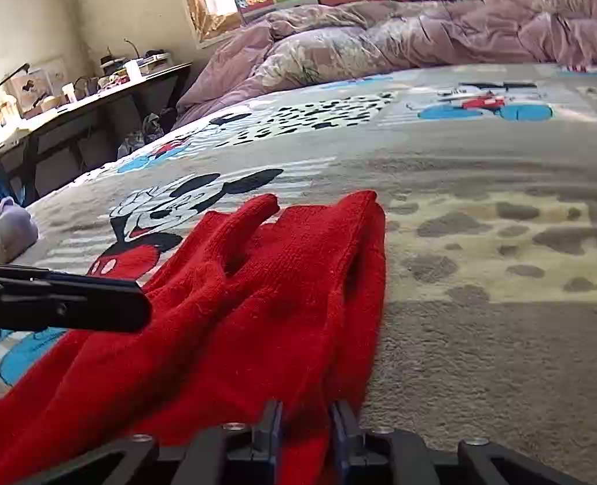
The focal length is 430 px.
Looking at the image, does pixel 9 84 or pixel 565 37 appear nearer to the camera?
pixel 565 37

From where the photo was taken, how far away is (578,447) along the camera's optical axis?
0.352 ft

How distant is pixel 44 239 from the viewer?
0.507 m

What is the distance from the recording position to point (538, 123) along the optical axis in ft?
1.422

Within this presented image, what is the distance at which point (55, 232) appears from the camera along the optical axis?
20.43 inches

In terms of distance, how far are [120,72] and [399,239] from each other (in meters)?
1.804

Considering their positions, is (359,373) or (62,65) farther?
(62,65)

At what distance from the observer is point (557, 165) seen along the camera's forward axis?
31.4 cm

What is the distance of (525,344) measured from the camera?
0.517 ft

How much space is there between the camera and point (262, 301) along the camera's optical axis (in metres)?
0.164

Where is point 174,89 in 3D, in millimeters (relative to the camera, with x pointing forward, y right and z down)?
(1910, -583, -740)

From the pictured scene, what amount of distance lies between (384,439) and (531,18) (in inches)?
55.55

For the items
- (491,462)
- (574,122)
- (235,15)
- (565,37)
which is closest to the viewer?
(491,462)

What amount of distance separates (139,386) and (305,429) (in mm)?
57

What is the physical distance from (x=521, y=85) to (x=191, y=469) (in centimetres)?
81.3

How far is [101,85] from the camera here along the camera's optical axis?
174.0 cm

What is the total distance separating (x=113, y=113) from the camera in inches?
83.73

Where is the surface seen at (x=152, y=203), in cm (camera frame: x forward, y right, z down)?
(49.7, -17.4, -5.0)

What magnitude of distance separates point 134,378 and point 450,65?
4.030ft

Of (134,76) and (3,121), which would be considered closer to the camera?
(3,121)

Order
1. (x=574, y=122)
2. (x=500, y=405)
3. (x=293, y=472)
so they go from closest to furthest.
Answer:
(x=293, y=472)
(x=500, y=405)
(x=574, y=122)

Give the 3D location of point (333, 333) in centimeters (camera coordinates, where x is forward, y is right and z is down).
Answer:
(15.1, 1.3, 3.2)
